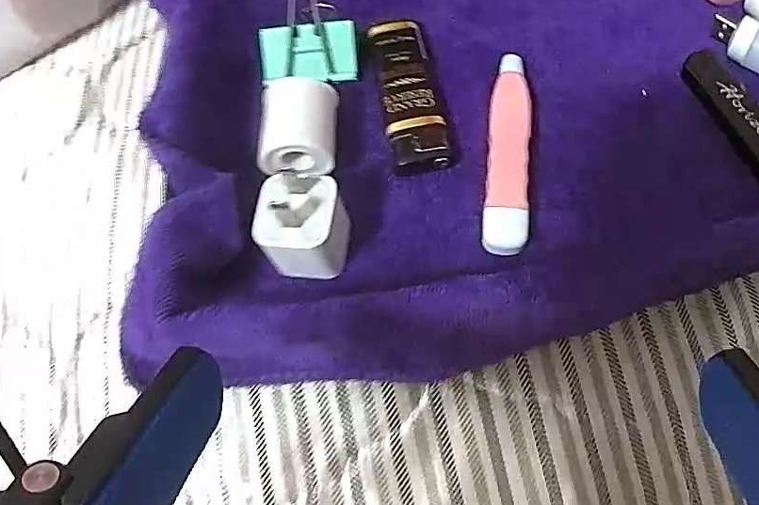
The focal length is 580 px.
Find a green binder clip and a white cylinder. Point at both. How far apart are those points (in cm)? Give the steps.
Green binder clip: pixel (321, 46), depth ≈ 23.9 cm
White cylinder: pixel (300, 106), depth ≈ 21.0 cm
Gap in the image plane ≈ 3.1 cm
Depth gap = 23.9 − 21.0 = 2.9 cm
Distance = √(gap in the image plane² + depth gap²) = √(3.1² + 2.9²) = 4.2 cm
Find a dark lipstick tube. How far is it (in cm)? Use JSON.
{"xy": [714, 85], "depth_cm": 23.6}
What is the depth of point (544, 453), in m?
0.18
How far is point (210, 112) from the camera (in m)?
0.21
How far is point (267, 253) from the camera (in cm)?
18.7
